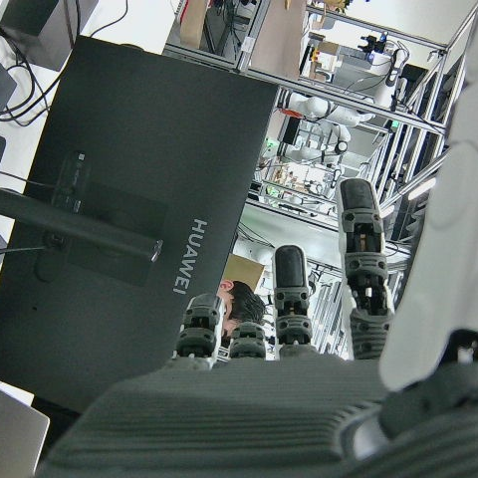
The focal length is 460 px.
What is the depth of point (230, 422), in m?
0.08
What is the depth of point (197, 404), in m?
0.09
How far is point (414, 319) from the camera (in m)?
0.08
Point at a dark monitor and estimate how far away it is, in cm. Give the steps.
Position in the image: (167, 129)
Endpoints: (69, 407), (176, 60)
Size in pixels = sqrt((176 - 69)^2 + (407 - 60)^2) = 363 px
True size ≈ 51.2 cm
Depth = focal length * true size / size in pixels = 460 * 51.2 / 363 = 64.9 cm
